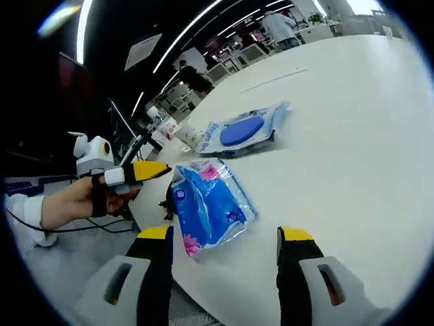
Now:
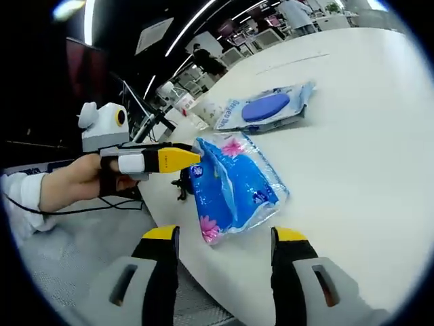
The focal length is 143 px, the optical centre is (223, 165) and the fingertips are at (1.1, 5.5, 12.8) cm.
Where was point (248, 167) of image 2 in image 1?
[222, 190]
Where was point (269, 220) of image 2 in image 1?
[237, 238]
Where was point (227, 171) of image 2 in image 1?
[203, 195]
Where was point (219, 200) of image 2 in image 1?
[197, 220]
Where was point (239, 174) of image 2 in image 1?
[214, 197]
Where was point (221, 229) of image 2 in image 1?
[201, 245]
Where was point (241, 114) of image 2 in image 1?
[219, 138]
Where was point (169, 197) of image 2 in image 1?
[156, 216]
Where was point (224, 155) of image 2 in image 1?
[202, 179]
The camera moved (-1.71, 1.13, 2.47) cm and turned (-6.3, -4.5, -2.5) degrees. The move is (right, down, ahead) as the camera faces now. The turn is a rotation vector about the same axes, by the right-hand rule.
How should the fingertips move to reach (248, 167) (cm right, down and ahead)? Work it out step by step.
Same point in image 1: (222, 190)
Lens distortion: small
With the camera's turn undone = (222, 190) rotated by (6.3, 4.5, 2.5) degrees = (232, 174)
Parallax in x = 232 − 248 = -16 px
Pixels from centre = 232 − 223 = 9 px
Depth = (focal length × move right − pixels from centre × move ahead) / parallax = (143 × (-1.71) − 9 × 2.47) / (-16) = (-244.53 − 22.23) / (-16) = -266.76 / (-16) = 16.7 cm
Right of the camera = (x − centre x) × depth / focal length = (248 − 223) × 16.7 / 143 = 2.9 cm
Down from the camera = (y − centre y) × depth / focal length = (167 − 165) × 16.7 / 143 = 0.2 cm
From the fingertips = (right, down, depth) − fingertips = (2.9, 0.2, 16.7) − (1.1, 5.5, 12.8) = (1.8, -5.3, 3.9) cm
Between the fingers? no
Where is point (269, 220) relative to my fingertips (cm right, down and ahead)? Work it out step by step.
Same point in image 1: (237, 238)
Lens distortion: too large to triangulate
Estimated depth ≈ 13.0 cm
Right of the camera ≈ 4.5 cm
Down from the camera ≈ 5.5 cm
From the fingertips = (right, down, depth) − fingertips = (4.5, 5.5, 13.0) − (1.1, 5.5, 12.8) = (3.4, 0.0, 0.2) cm
Between the fingers? maybe
